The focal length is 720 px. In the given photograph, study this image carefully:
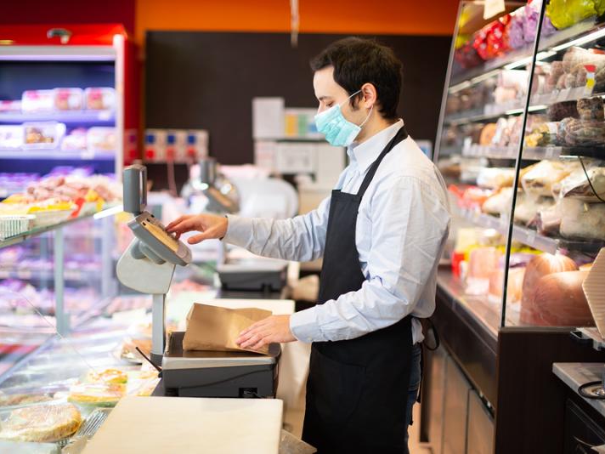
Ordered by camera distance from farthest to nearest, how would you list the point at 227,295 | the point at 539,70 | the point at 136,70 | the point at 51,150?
the point at 136,70 → the point at 51,150 → the point at 227,295 → the point at 539,70

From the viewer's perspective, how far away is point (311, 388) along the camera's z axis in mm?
2291

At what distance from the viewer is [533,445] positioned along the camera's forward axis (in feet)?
8.18

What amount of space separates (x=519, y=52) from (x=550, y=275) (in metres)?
1.21

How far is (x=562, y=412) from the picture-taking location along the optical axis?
248 centimetres

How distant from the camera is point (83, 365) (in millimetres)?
2394

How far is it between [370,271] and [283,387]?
33.6 inches

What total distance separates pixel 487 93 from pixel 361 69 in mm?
1990

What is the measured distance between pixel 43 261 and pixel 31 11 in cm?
336

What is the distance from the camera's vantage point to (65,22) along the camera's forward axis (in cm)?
712

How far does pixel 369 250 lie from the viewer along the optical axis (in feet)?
6.95

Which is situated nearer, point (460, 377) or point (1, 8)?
point (460, 377)

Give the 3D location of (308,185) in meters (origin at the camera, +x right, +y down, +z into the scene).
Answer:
(0.05, -0.41, 7.14)

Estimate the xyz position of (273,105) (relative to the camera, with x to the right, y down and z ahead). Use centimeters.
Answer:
(-29, -120, 713)

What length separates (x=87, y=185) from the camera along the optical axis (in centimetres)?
346

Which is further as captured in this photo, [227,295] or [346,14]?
[346,14]

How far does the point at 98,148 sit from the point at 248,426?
16.0 ft

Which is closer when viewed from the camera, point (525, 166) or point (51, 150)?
point (525, 166)

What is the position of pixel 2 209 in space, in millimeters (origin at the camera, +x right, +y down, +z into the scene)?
(-1070, -62, 2548)

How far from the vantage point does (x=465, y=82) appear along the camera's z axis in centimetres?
424

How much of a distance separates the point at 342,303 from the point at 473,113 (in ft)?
7.85

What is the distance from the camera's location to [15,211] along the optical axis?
255 centimetres

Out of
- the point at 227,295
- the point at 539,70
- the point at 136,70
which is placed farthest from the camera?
the point at 136,70
